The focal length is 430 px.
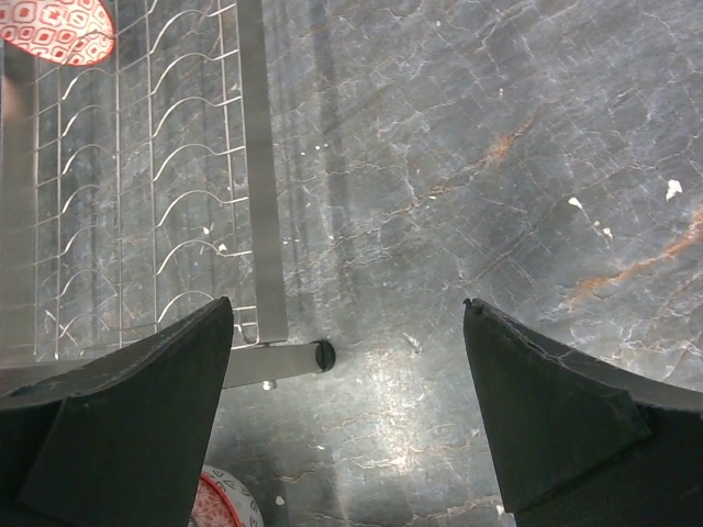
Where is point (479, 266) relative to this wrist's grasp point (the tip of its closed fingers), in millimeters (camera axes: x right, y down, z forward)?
(83, -16, 120)

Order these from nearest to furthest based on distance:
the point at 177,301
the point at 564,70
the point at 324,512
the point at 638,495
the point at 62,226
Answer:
the point at 638,495 < the point at 564,70 < the point at 324,512 < the point at 177,301 < the point at 62,226

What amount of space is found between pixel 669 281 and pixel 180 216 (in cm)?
36.7

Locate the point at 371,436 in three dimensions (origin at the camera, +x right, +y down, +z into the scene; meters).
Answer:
(0.014, 0.116, 0.289)

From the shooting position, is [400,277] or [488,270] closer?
[488,270]

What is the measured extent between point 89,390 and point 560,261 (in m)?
0.244

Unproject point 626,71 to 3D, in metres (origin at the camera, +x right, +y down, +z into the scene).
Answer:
(0.159, -0.111, 0.245)

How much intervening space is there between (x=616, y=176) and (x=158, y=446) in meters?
0.260

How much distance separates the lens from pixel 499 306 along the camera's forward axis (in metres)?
0.262

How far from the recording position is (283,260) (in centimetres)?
33.5

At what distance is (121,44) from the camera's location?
454 millimetres

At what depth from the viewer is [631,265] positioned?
0.234m

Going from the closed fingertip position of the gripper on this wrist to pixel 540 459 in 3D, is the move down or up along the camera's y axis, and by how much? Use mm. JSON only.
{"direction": "down", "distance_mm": 25}

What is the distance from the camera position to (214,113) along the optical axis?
384mm

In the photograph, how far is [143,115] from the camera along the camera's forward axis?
42.7 cm

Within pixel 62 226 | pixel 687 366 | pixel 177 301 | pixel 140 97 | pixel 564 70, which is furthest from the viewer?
pixel 62 226

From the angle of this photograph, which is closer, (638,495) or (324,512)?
(638,495)

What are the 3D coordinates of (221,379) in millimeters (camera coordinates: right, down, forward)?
(-42, 37, 138)

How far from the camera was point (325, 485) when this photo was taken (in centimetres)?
30.0

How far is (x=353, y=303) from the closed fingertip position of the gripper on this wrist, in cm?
15.6

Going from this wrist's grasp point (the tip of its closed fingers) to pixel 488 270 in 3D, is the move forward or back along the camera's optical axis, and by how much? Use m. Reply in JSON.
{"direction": "forward", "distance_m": 0.118}

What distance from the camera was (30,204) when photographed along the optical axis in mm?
410

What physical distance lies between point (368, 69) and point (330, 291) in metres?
0.168

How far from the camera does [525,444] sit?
0.099 metres

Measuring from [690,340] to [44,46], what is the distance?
54.5 cm

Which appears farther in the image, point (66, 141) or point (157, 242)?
point (66, 141)

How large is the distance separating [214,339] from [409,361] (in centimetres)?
17.6
